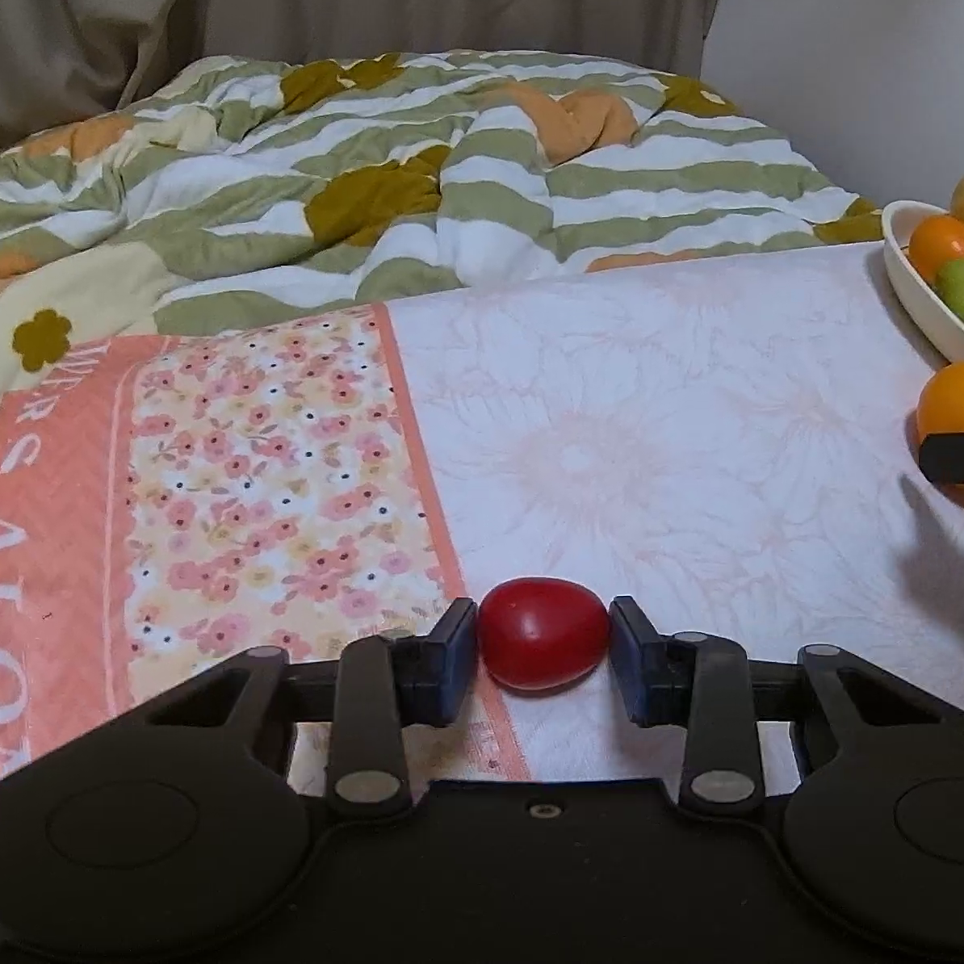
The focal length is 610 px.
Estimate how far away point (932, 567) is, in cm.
19.8
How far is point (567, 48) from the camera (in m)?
1.162
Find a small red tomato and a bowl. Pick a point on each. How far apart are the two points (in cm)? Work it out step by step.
Small red tomato: at (543, 630), depth ≈ 14.1 cm
Bowl: at (947, 331), depth ≈ 25.2 cm
Offset across the image ≈ 23.2 cm
Depth offset = 25.2 - 14.1 = 11.1 cm
Straight-line distance = √(offset across the image² + depth offset²) = √(23.2² + 11.1²) = 25.7 cm
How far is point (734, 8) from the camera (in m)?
0.965
